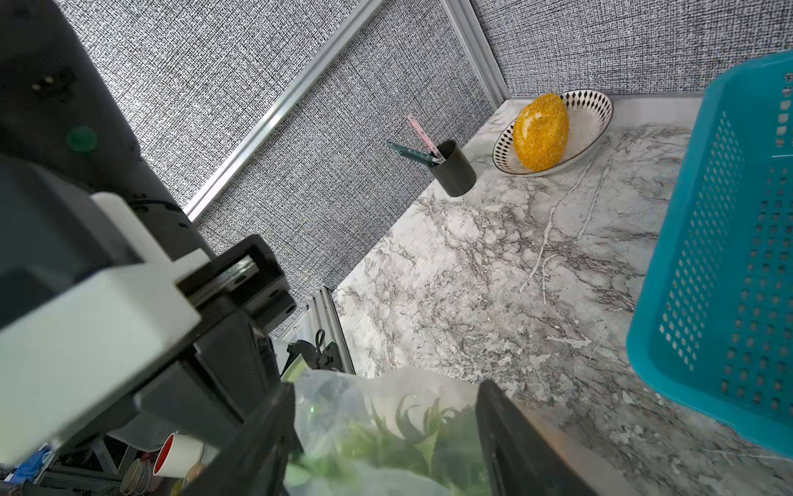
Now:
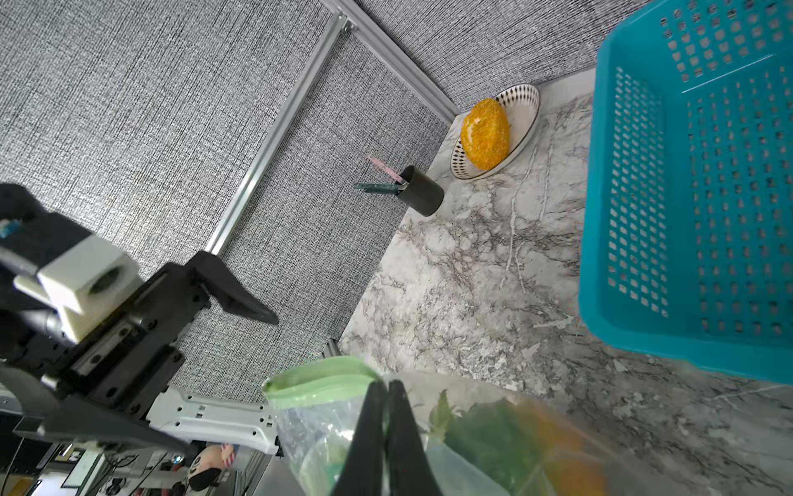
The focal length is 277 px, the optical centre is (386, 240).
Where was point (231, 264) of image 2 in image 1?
[243, 189]
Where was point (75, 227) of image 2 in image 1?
moved
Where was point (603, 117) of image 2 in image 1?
[697, 161]
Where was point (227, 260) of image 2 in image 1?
[240, 183]
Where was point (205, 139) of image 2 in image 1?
[241, 44]
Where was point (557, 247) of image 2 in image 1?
[589, 271]
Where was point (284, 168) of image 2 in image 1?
[318, 102]
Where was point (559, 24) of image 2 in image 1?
[659, 37]
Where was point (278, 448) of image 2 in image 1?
hidden
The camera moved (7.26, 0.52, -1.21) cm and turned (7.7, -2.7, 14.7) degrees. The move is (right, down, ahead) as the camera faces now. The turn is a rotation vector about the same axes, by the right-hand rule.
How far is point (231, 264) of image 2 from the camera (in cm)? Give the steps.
Same point in image 1: (243, 189)
Lens distortion: small
Corrected for the turn = (243, 189) rotated by (-7.7, 2.7, -14.7) degrees = (257, 262)
Disparity in x = 257 − 231 = 26 px
Pixels from centre = 257 − 386 = -129 px
Depth = (focal length × move right − pixels from centre × move ahead) / disparity = (277 × 7.26 − (-129) × (-1.21)) / 26 = (2011.02 − 156.09) / 26 = 1854.93 / 26 = 71.3 cm
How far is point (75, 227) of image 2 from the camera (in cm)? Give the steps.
Same point in image 1: it moved, so can't triangulate
Depth by eye ≈ 15.2 cm
